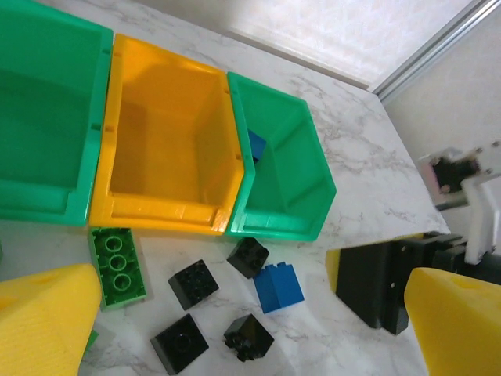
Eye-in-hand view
Can you estimate how wide the orange-yellow bin at [171, 168] actually is?
120 millimeters
Estimate the distance that separates the blue lego at [277, 285] and the green lego at [113, 254].
152 millimeters
Does the blue lego at [277, 285] measure less than 75 millimeters from side to side? True or false?
true
What's nearer the camera in this picture, the green lego at [113, 254] or the blue lego at [277, 285]?
the green lego
